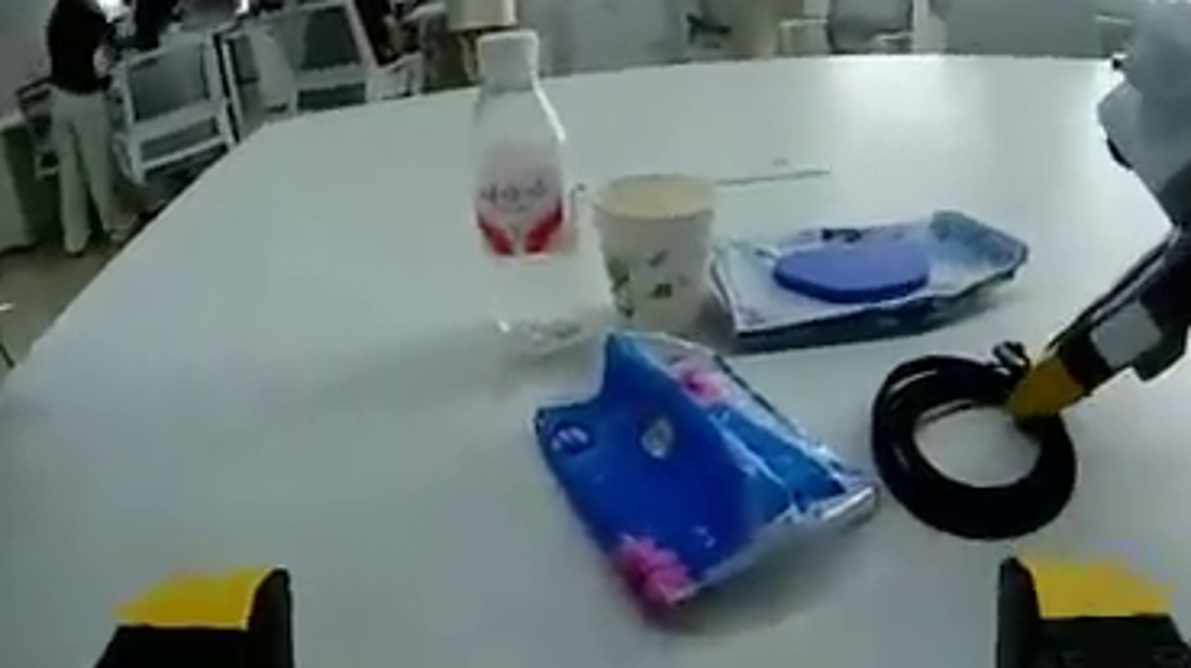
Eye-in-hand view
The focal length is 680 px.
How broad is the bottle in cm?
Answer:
Approx. 4.8 centimetres.
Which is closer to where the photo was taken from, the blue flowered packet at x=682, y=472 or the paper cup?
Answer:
The blue flowered packet.
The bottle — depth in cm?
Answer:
Approx. 34.6 centimetres.
